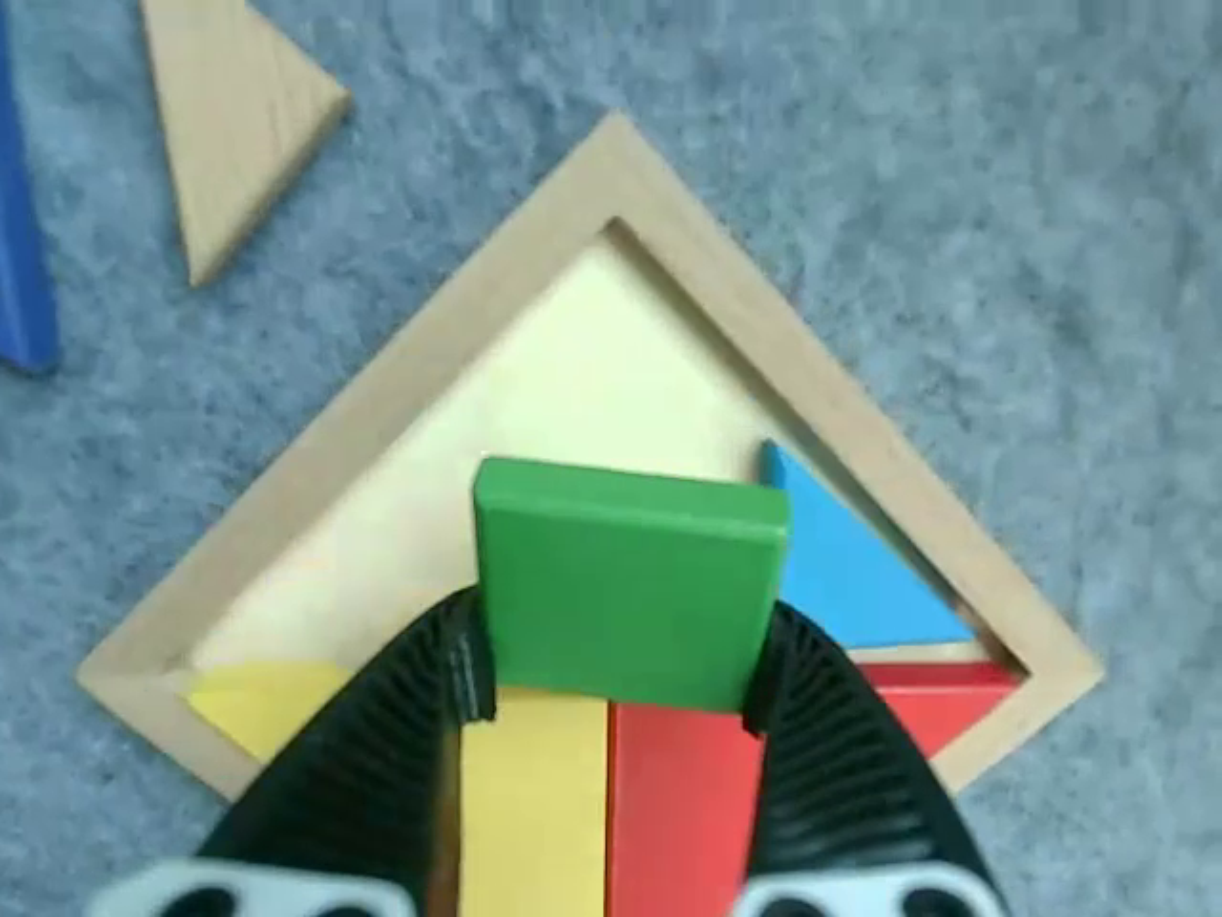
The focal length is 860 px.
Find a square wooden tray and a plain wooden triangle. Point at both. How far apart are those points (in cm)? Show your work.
Square wooden tray: at (745, 287), depth ≈ 12.4 cm
Plain wooden triangle: at (226, 117), depth ≈ 11.4 cm
Difference across the image ≈ 7.3 cm
Depth difference = 12.4 - 11.4 = 1.0 cm
Distance = sqrt(difference across the image^2 + depth difference^2) = sqrt(7.3^2 + 1.0^2) = 7.4 cm
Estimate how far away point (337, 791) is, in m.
0.084
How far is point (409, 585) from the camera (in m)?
0.140
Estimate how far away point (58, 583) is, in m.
0.139
